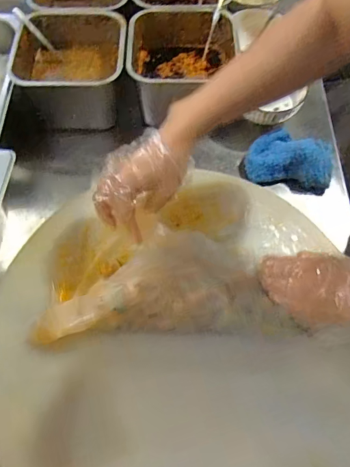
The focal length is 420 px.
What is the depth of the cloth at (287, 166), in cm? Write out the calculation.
Edges: (245, 153), (332, 178)
Actual size ≈ 13.2 cm
Size in the image = √((332 - 245)² + (178 - 153)²) = 91 px
Depth = focal length · actual size / size in the image = 420 · 13.2 / 91 = 60.9 cm
